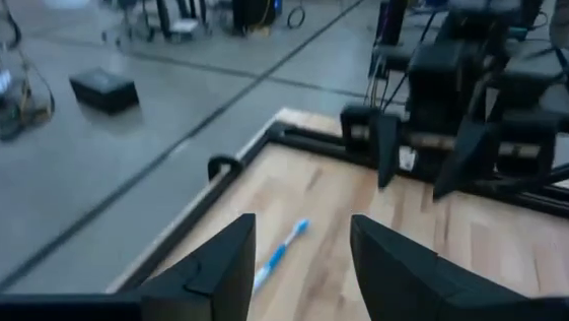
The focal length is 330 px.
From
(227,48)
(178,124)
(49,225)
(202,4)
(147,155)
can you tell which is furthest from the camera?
(202,4)

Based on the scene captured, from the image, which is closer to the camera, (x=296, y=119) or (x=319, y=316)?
(x=319, y=316)

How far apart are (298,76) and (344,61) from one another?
2.178ft

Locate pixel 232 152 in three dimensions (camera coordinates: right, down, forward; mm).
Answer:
(-354, -50, 2231)

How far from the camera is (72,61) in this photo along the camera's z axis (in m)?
3.522

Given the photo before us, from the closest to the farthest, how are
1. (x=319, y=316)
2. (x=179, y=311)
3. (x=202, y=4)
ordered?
(x=179, y=311)
(x=319, y=316)
(x=202, y=4)

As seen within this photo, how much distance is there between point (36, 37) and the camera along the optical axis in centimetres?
410.3

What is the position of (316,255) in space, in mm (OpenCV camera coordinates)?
(53, 155, 535)

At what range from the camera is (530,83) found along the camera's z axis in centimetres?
80.9

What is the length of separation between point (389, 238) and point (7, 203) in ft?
7.721

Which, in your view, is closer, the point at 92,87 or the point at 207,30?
the point at 92,87

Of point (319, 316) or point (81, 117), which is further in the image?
point (81, 117)

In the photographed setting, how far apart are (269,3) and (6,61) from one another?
3.080 metres

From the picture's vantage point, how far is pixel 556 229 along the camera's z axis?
591 millimetres

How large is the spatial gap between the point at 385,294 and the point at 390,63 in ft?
3.142

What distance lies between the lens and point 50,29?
434.8 centimetres

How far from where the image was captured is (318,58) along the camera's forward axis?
3707 mm

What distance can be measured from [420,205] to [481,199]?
127 mm

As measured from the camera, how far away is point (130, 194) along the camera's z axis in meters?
1.873

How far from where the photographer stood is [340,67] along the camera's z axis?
3.492m

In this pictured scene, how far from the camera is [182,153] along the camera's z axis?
7.258 feet

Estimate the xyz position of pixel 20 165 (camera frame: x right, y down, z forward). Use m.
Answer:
(-1.732, 0.030, 2.077)

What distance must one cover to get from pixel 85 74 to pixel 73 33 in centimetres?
209.3
